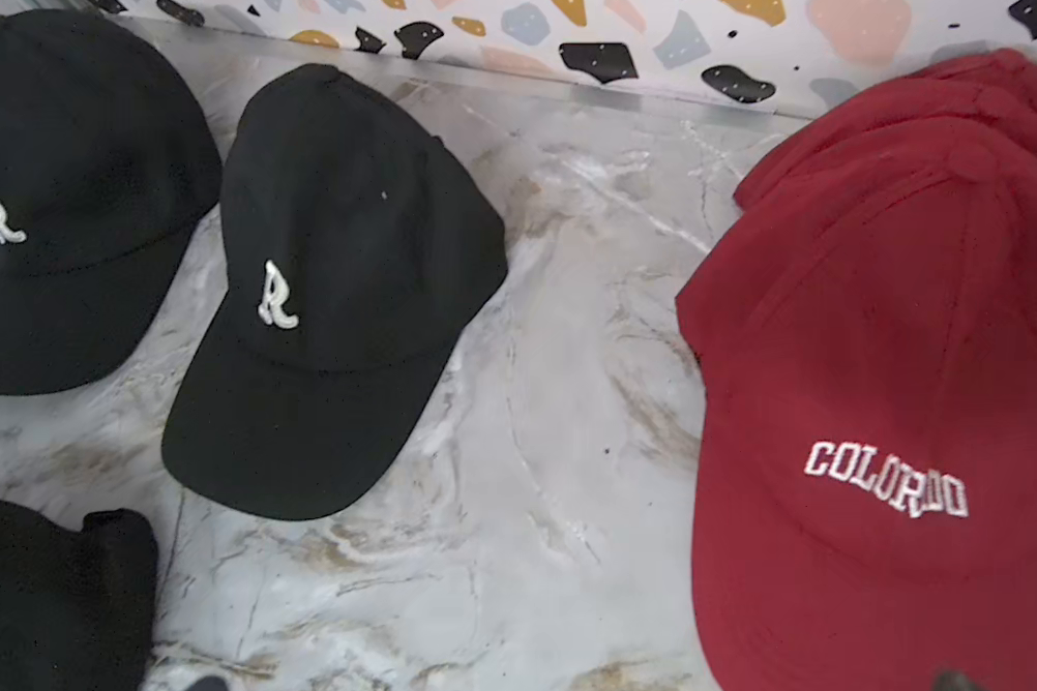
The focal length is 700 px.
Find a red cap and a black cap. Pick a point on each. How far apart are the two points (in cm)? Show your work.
Red cap: at (910, 317), depth ≈ 27.1 cm
Black cap: at (364, 235), depth ≈ 37.6 cm
Gap across the image ≈ 24.9 cm
Depth gap = 37.6 − 27.1 = 10.5 cm
Distance = √(gap across the image² + depth gap²) = √(24.9² + 10.5²) = 27.0 cm
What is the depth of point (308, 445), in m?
0.39
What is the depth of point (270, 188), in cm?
37.5
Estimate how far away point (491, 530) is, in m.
0.37
